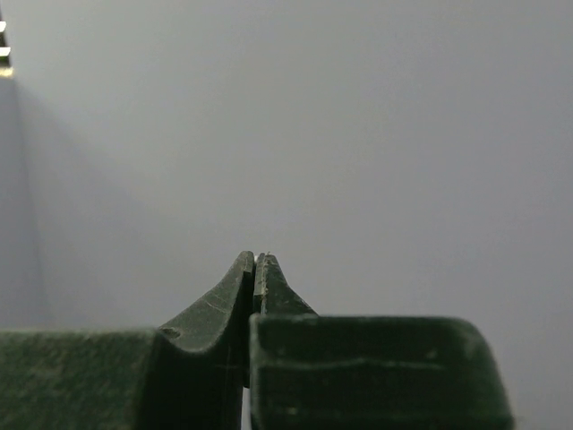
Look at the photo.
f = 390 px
the surface at (514, 50) distance from viewpoint: 568 mm
distance from camera to the surface at (345, 49): 637 mm
viewer distance to the surface at (312, 39): 647 mm
the surface at (405, 75) → the surface at (514, 50) length: 152 mm
viewer distance to the surface at (377, 216): 689 mm
the surface at (301, 72) / the surface at (377, 216) distance: 283 mm
estimated depth of the surface at (421, 50): 605 mm
